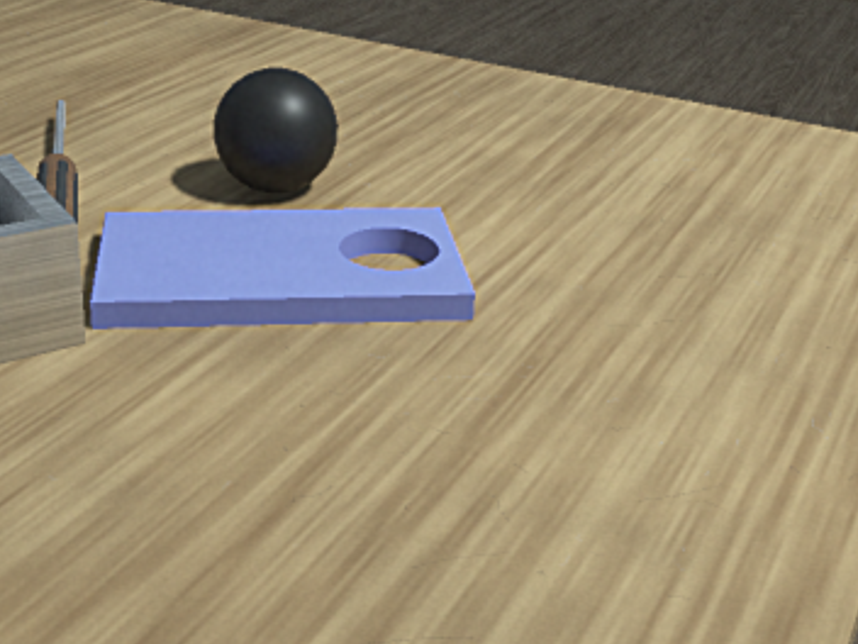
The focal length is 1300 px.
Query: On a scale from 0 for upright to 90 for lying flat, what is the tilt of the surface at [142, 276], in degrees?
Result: approximately 90 deg
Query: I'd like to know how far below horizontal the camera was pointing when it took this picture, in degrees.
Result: approximately 28 deg
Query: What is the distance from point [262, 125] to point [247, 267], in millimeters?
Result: approximately 65 mm
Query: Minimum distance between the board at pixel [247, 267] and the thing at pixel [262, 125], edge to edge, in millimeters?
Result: approximately 19 mm
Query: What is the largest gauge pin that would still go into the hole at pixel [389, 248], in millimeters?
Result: approximately 31 mm
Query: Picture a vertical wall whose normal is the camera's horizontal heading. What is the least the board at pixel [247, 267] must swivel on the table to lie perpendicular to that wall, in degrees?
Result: approximately 79 deg
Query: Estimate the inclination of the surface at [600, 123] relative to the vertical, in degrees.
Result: approximately 90 deg
